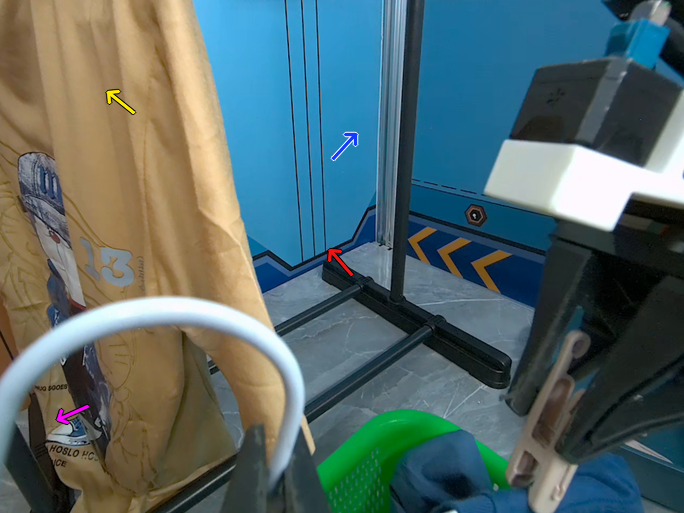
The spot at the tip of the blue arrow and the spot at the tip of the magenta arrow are 74.1cm apart.
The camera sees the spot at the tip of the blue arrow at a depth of 83.8cm.
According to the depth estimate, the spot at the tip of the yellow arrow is 17.1cm from the camera.
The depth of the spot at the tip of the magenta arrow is 40.8cm.
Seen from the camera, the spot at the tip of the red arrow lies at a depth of 89.8cm.
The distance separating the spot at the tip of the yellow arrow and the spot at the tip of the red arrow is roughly 73.5cm.
